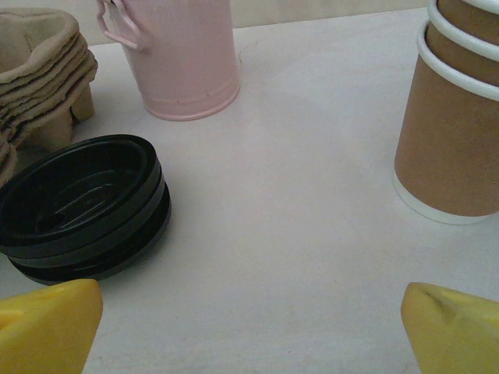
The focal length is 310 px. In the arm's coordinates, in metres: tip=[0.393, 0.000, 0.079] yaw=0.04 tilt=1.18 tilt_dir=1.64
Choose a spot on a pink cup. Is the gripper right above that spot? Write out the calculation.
Pink cup: at (177, 42)
Spot straight below the gripper: (261, 349)
Offset right in the picture: about -0.051 m
Offset up in the picture: about 0.177 m
Picture right, in the arm's axes = (cos(yaw), sin(yaw)) = (cos(0.04), sin(0.04)) = (0.999, 0.040)
Picture up, in the arm's axes = (-sin(yaw), cos(yaw)) = (-0.040, 0.999)
Move = offset right * picture right + offset up * picture up = -0.051 * (0.999, 0.040) + 0.177 * (-0.040, 0.999) = (-0.058, 0.175) m
Target = tip + move = (0.393, 0.000) + (-0.058, 0.175) = (0.335, 0.175) m
Distance to move = sqrt((-0.058)^2 + 0.175^2) = 0.184 m
Lined up (within 0.02 m)? 0.184 >= 0.02, so no
